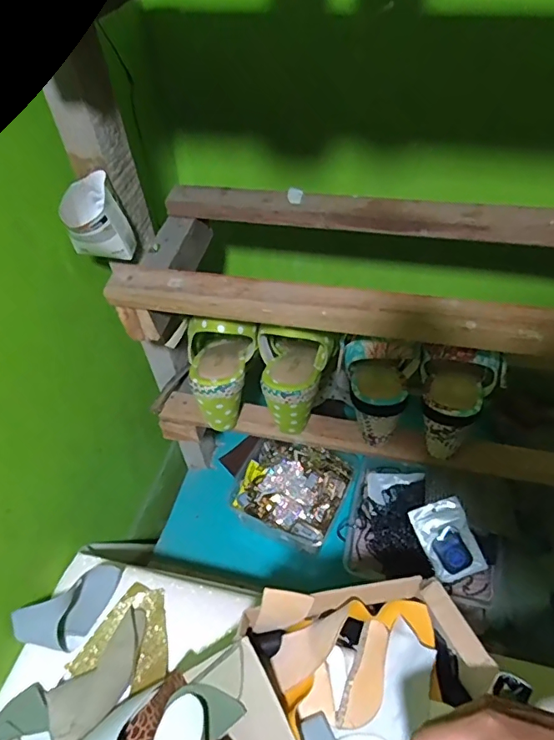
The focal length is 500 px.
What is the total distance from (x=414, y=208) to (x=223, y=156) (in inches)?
13.03

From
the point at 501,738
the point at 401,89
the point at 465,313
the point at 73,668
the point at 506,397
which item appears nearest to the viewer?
the point at 501,738

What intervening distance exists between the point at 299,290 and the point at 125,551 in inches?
18.93

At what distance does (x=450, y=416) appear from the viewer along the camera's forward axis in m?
0.481

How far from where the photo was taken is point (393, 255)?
2.510 feet

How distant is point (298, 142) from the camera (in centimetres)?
68.7

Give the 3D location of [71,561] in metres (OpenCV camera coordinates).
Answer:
(-0.253, 0.236, 0.617)

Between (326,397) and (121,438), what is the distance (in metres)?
0.394

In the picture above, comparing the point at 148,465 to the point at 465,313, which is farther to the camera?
the point at 148,465

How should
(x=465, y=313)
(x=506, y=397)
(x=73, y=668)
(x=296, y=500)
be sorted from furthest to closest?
(x=506, y=397), (x=296, y=500), (x=73, y=668), (x=465, y=313)

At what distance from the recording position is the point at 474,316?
427 mm

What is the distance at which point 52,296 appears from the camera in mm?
521

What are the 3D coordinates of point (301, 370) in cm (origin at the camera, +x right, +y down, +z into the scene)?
(2.7, 0.0, 54.9)

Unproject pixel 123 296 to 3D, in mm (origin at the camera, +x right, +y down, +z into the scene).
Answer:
(-149, -71, 487)

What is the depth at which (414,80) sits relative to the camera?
582 mm

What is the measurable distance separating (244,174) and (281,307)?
0.375m

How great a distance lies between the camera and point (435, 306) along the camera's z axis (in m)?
0.434

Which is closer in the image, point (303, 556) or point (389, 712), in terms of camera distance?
point (389, 712)

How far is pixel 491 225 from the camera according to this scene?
1.682 feet

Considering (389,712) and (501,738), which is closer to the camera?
(501,738)

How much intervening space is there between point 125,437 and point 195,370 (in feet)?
0.769

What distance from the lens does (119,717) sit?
0.465 metres

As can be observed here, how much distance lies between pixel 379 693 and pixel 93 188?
536mm
